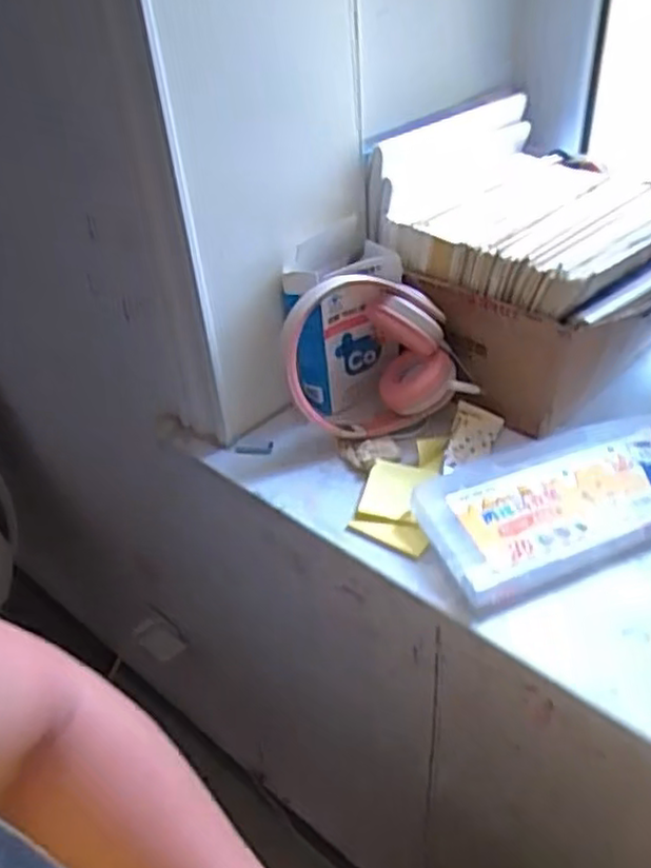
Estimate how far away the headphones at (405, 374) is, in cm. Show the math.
Edge pixels: (288, 393), (445, 316)
True size ≈ 17.6 cm
Size in the image = sqrt((445 - 288)^2 + (393 - 316)^2) = 175 px
Focal length ≈ 740 px
Distance = focal length * true size / size in the image = 740 * 17.6 / 175 = 74.4 cm
